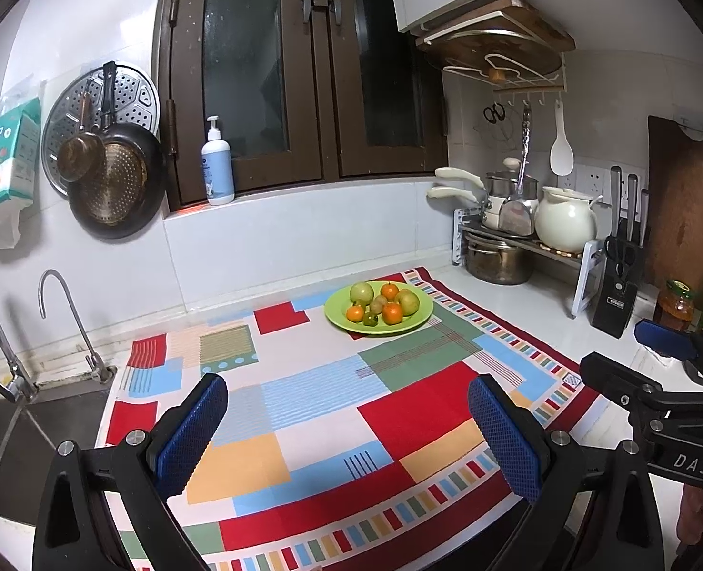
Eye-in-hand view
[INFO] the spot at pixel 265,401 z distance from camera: 15.1 inches
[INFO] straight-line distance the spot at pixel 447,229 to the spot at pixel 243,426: 28.4 inches
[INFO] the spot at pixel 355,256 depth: 27.9 inches
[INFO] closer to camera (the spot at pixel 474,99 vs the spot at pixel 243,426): the spot at pixel 243,426
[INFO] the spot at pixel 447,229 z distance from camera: 31.8 inches
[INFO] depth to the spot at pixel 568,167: 19.9 inches
